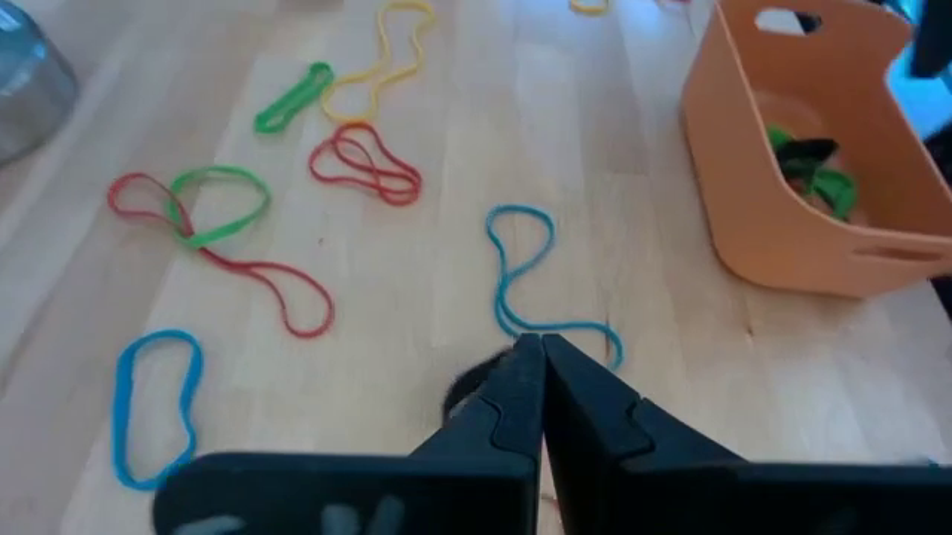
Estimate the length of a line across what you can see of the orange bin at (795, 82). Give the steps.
Real span: about 14.2 cm
Opposite edges: (697, 172), (906, 120)
Span in pixels = sqrt((906 - 697)^2 + (172 - 120)^2) = 215 px
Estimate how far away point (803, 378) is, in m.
0.267
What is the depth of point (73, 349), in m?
0.225
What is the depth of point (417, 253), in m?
0.276
